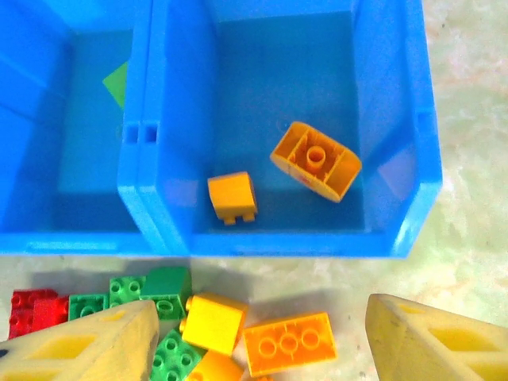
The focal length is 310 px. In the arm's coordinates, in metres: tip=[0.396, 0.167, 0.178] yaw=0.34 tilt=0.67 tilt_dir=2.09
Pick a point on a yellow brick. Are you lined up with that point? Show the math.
Yellow brick: pixel (212, 325)
Going straight down, the gripper lands at: (289, 280)
Gap right in the picture ≈ -0.056 m
Gap up in the picture ≈ -0.029 m
Picture right, in the arm's axes = (cos(yaw), sin(yaw)) = (cos(0.34), sin(0.34)) = (0.943, 0.333)
Picture up, in the arm's axes = (-sin(yaw), cos(yaw)) = (-0.333, 0.943)
Move = gap right × picture right + gap up × picture up = -0.056 × (0.943, 0.333) + (-0.029) × (-0.333, 0.943) = (-0.043, -0.046) m
New position = tip + move = (0.396, 0.167) + (-0.043, -0.046) = (0.353, 0.121) m
Length of the move = √((-0.043)² + (-0.046)²) = 0.063 m
Lined up (within 0.02 m)? 0.063 ≥ 0.02, so no
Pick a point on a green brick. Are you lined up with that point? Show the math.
Green brick: pixel (168, 286)
Going straight down, the gripper lands at: (289, 280)
Gap right in the picture ≈ -0.093 m
Gap up in the picture ≈ -0.001 m
Picture right, in the arm's axes = (cos(yaw), sin(yaw)) = (cos(0.34), sin(0.34)) = (0.943, 0.333)
Picture up, in the arm's axes = (-sin(yaw), cos(yaw)) = (-0.333, 0.943)
Move = gap right × picture right + gap up × picture up = -0.093 × (0.943, 0.333) + (-0.001) × (-0.333, 0.943) = (-0.087, -0.032) m
New position = tip + move = (0.396, 0.167) + (-0.087, -0.032) = (0.309, 0.135) m
Length of the move = √((-0.087)² + (-0.032)²) = 0.093 m
Lined up (within 0.02 m)? 0.093 ≥ 0.02, so no
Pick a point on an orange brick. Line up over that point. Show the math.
Orange brick: pixel (281, 344)
Going straight down, the gripper lands at: (289, 280)
Gap right in the picture ≈ -0.007 m
Gap up in the picture ≈ -0.044 m
Picture right, in the arm's axes = (cos(yaw), sin(yaw)) = (cos(0.34), sin(0.34)) = (0.943, 0.333)
Picture up, in the arm's axes = (-sin(yaw), cos(yaw)) = (-0.333, 0.943)
Move = gap right × picture right + gap up × picture up = -0.007 × (0.943, 0.333) + (-0.044) × (-0.333, 0.943) = (0.008, -0.044) m
New position = tip + move = (0.396, 0.167) + (0.008, -0.044) = (0.404, 0.123) m
Length of the move = √(0.008² + (-0.044)²) = 0.045 m
Lined up before the move (within 0.02 m)? 0.045 ≥ 0.02, so no
